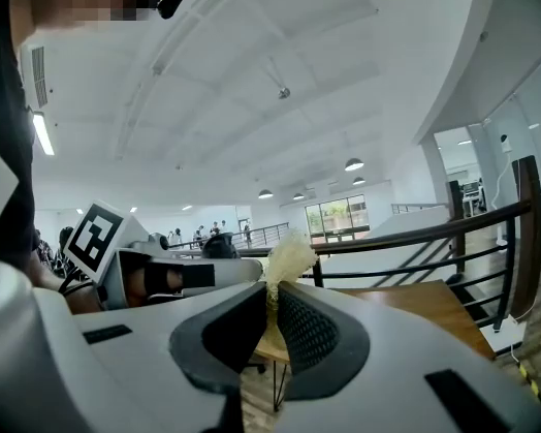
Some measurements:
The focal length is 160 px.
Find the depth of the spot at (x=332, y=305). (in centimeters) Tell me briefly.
The camera sees the spot at (x=332, y=305) at a depth of 7.2 centimeters.
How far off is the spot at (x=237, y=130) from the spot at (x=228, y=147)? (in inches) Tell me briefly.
The spot at (x=228, y=147) and the spot at (x=237, y=130) sit about 31.1 inches from each other.
